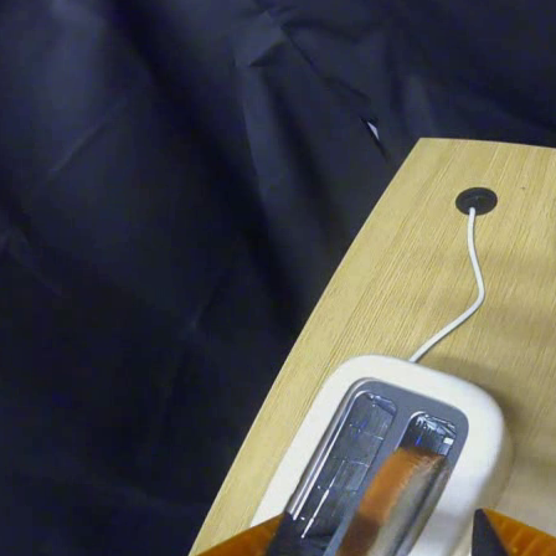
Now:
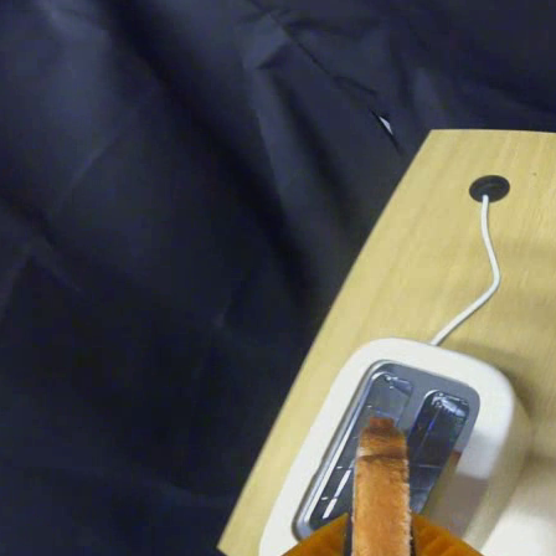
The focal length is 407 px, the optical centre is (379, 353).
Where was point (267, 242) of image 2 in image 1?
[245, 245]
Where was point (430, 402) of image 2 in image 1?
[415, 423]
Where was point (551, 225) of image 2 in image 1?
[538, 241]
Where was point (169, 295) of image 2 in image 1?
[143, 296]
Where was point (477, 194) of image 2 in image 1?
[463, 205]
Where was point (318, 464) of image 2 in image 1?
[296, 483]
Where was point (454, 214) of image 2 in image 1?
[440, 225]
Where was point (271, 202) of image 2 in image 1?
[252, 204]
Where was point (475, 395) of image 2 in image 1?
[462, 417]
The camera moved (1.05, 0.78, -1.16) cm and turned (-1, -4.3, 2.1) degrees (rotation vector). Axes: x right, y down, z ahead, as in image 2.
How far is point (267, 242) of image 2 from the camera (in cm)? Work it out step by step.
In image 1: (245, 245)
Lens distortion: too large to triangulate
Estimated depth ≈ 78.7 cm
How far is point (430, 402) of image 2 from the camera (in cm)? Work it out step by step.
In image 1: (415, 423)
Lens distortion: too large to triangulate
Estimated depth ≈ 25.4 cm
